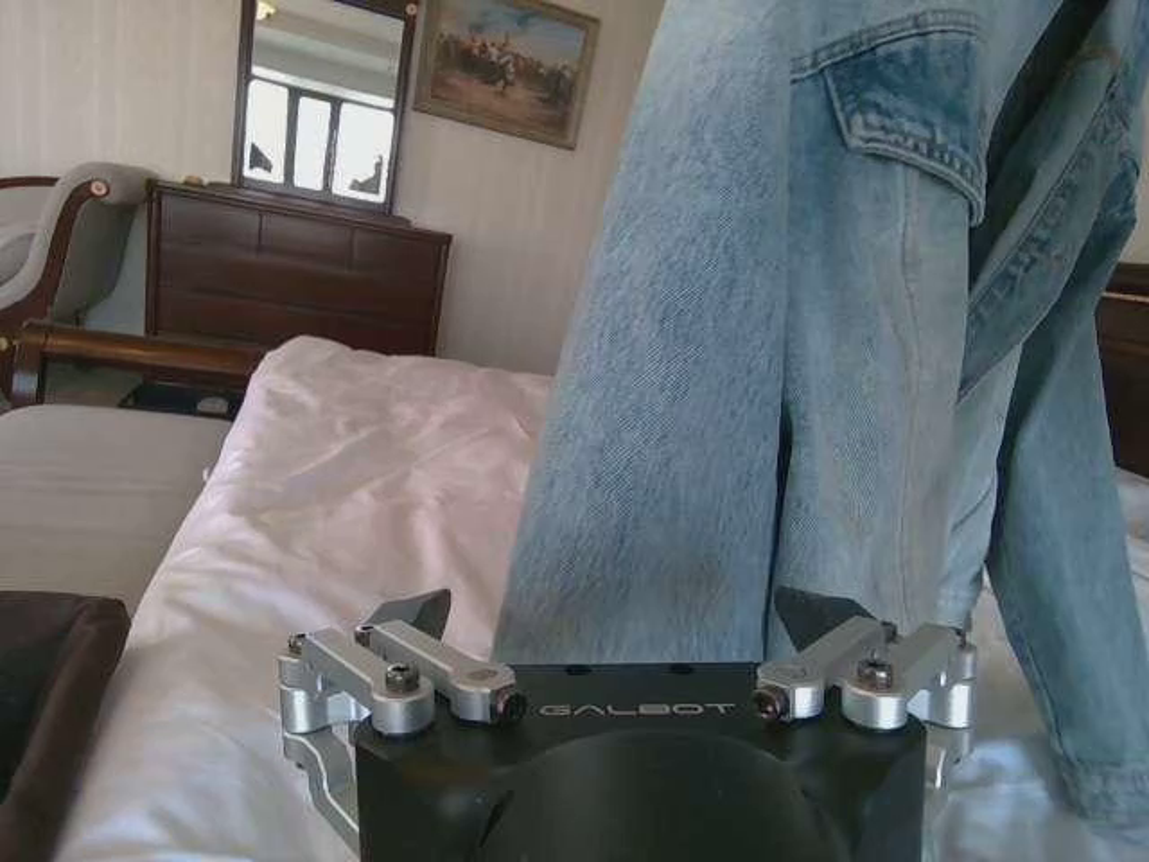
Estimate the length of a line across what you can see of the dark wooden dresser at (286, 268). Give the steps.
Actual size ≈ 114.1 cm
Edges: (150, 258), (442, 281)
Apparent size = √((442 − 150)² + (281 − 258)²) = 293 px
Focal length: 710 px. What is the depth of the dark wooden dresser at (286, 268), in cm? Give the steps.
Depth = focal length × actual size / apparent size = 710 × 114.1 / 293 = 276.5 cm
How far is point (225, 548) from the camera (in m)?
0.678
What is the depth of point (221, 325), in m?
2.905
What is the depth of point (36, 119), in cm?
290.9
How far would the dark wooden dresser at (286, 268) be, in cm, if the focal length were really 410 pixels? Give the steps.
Depth = focal length × actual size / apparent size = 410 × 114.1 / 293 = 159.7 cm
